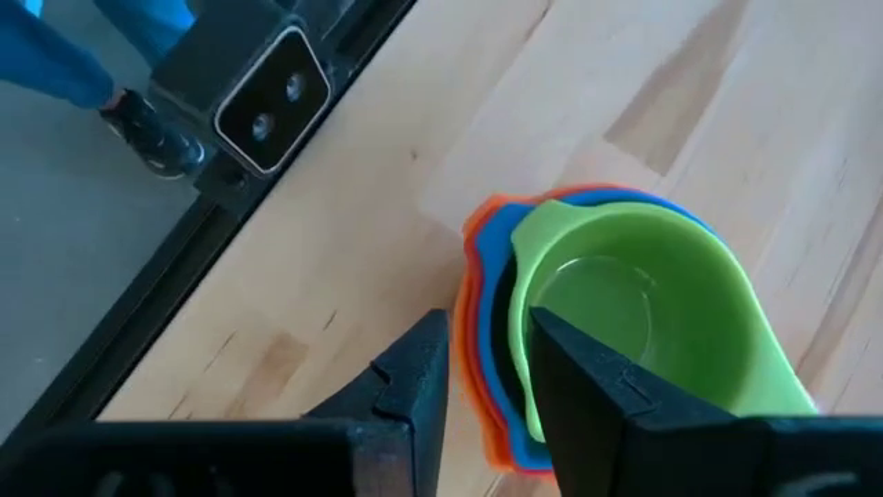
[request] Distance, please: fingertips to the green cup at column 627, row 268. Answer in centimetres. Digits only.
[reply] 5.5
